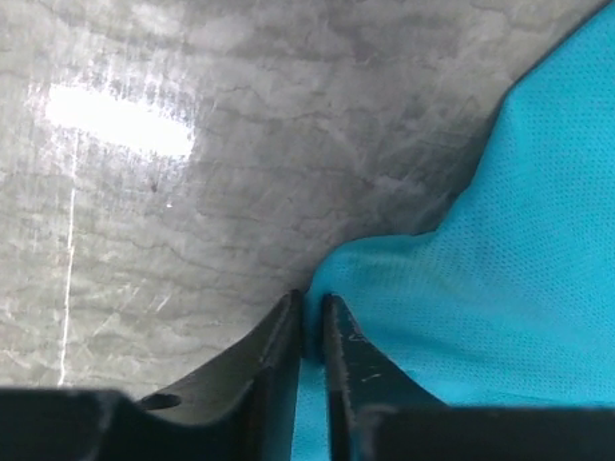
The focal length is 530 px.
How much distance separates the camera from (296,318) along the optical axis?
0.139m

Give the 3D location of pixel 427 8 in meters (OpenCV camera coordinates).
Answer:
(0.026, -0.049, 0.115)

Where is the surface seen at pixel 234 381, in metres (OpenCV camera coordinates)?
(-0.012, 0.025, 0.086)

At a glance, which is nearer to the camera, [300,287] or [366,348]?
[366,348]

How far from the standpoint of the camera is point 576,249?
137 mm

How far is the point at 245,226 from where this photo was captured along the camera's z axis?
0.138m

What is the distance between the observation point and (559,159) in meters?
0.128

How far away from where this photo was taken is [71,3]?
0.111 m

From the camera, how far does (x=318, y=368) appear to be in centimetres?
15.2

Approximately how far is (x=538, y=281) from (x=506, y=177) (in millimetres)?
32

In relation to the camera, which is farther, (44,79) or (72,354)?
(72,354)

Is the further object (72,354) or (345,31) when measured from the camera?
(72,354)

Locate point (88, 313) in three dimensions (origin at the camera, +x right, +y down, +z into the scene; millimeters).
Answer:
(-61, 23, 149)

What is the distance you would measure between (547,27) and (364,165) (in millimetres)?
53

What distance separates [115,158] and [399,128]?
69 mm

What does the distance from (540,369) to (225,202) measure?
105 millimetres

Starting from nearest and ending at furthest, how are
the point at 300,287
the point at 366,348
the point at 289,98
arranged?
the point at 366,348 < the point at 289,98 < the point at 300,287

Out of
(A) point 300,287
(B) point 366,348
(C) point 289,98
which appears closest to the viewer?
(B) point 366,348

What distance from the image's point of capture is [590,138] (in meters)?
0.126

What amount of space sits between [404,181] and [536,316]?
56 millimetres

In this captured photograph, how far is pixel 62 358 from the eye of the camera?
0.514 ft

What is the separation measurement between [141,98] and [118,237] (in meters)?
0.038

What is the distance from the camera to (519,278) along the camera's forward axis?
0.139 meters
